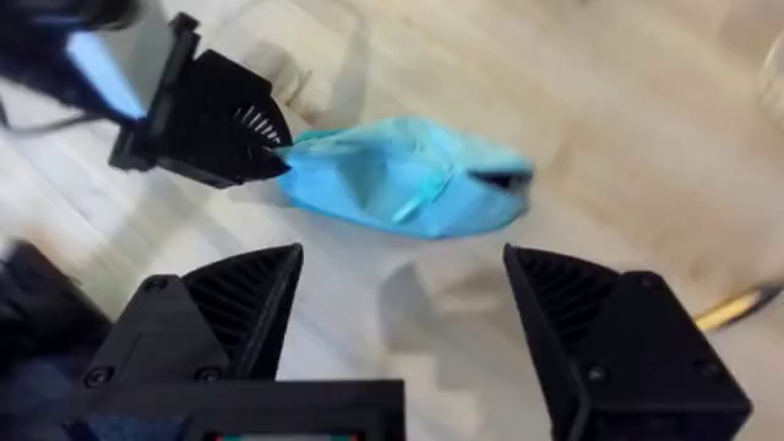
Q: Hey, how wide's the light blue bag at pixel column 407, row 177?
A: Around 9.7 cm, I'd say.
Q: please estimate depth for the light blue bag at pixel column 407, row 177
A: Approximately 36.2 cm.
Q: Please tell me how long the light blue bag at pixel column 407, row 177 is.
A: That's around 19.9 cm.
